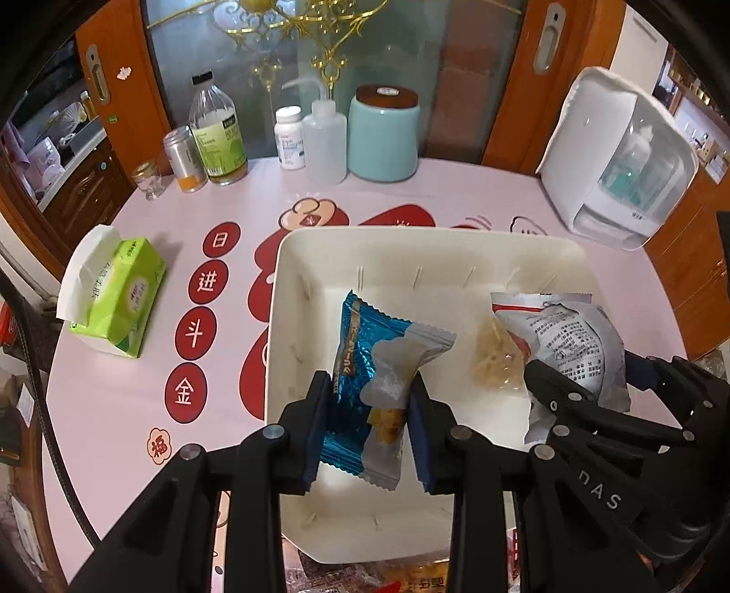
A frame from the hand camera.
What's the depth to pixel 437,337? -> 11.2 cm
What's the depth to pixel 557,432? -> 7.7 cm
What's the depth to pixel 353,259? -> 26.0 cm
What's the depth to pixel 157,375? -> 24.2 cm
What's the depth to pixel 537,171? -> 43.9 cm
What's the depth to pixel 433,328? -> 11.5 cm
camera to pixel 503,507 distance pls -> 4.7 cm
